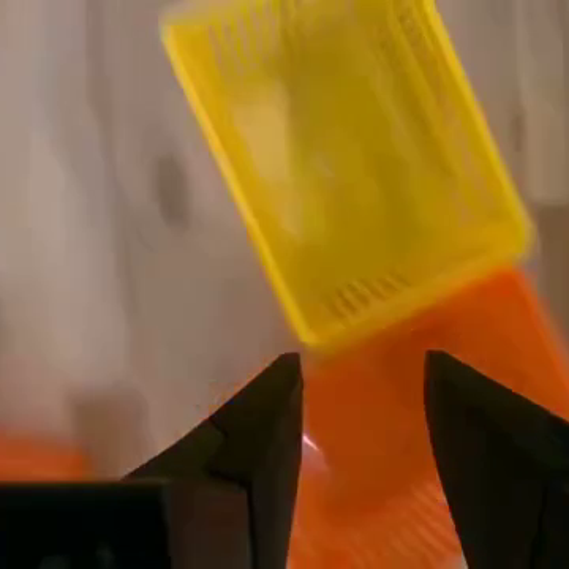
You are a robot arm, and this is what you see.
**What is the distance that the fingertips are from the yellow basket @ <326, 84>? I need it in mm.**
~206 mm

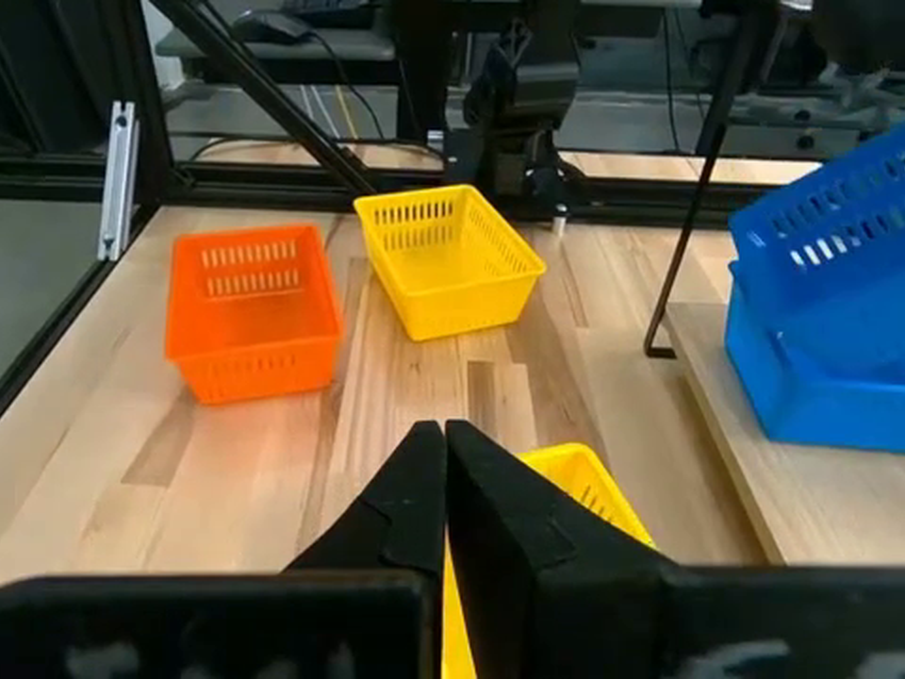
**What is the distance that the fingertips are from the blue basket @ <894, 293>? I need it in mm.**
~319 mm

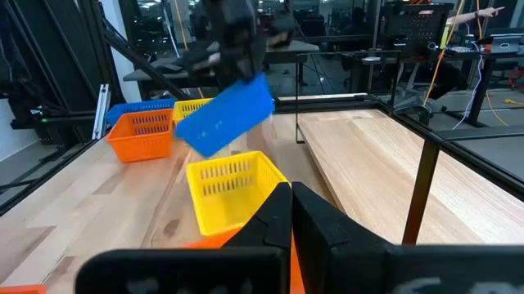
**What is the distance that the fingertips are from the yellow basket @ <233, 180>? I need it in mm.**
~301 mm

